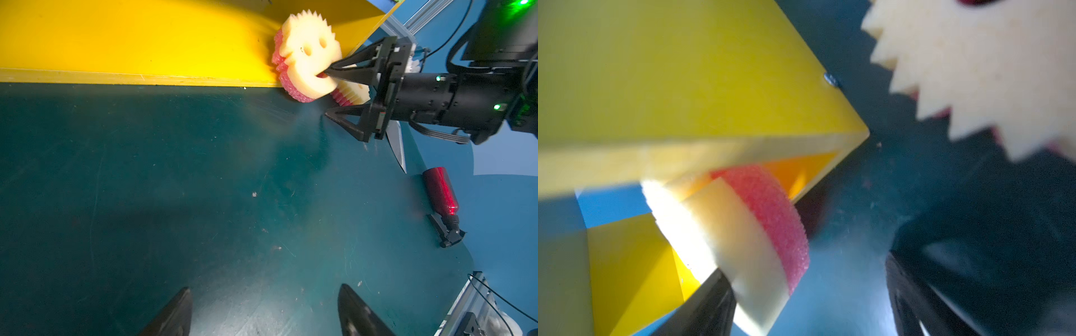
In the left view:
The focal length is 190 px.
To be level with the smiley sponge at pixel (x=308, y=58), the gripper must still advance 9.5 inches.
In the gripper's camera frame, the direction toward the smiley sponge at pixel (x=308, y=58) is up.
I need to move sideways to line up with the smiley sponge at pixel (x=308, y=58), and the move is 2.5 inches to the right.
